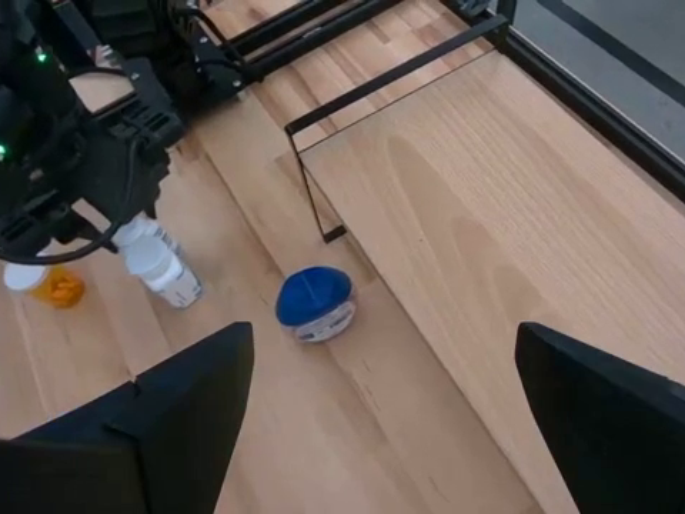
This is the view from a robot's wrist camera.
How much farther from the camera is point column 137, row 49 than point column 153, row 406? Round it. Tell me briefly.

0.45m farther.

depth of point column 296, row 40
Round it. Answer in a sentence.

Its depth is about 0.63m.

Is point column 54, row 166 farther from the camera than point column 655, row 447? Answer yes or no.

yes

What depth does the camera see point column 622, row 44 at? Round it. Tell me briefly.

Around 1.38m.

Find out if point column 470, row 387 is farther than 0.2m from the camera
Answer yes or no.

yes

What's the distance between point column 655, row 447 and point column 54, row 166? Round it. Tell me briefly.

Somewhere around 0.38m.

